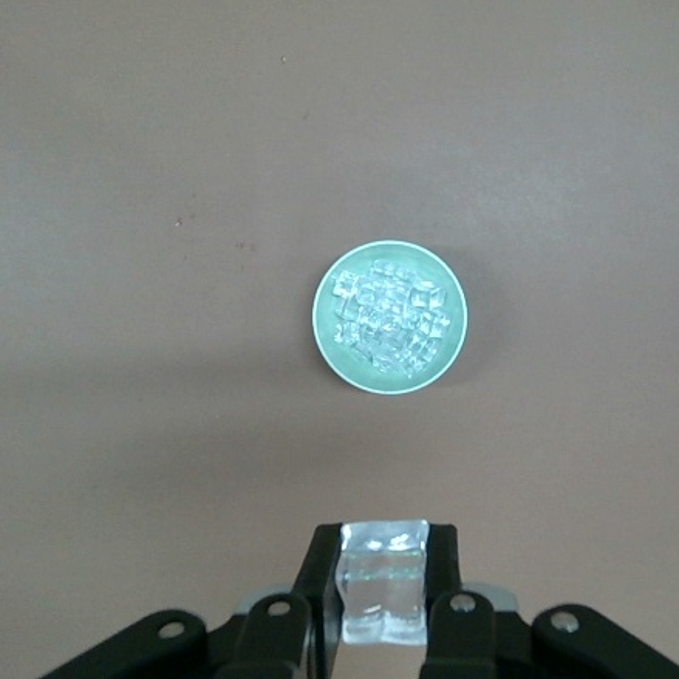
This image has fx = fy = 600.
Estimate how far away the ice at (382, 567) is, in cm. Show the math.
Real size: about 2.7 cm
Edge pixels: (382, 522), (382, 642)
Apparent size = 642 - 522 = 120 px
Depth = focal length * real size / apparent size = 600 * 2.7 / 120 = 13.5 cm
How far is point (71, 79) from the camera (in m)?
0.536
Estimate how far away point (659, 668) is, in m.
0.095
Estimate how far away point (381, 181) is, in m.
0.556
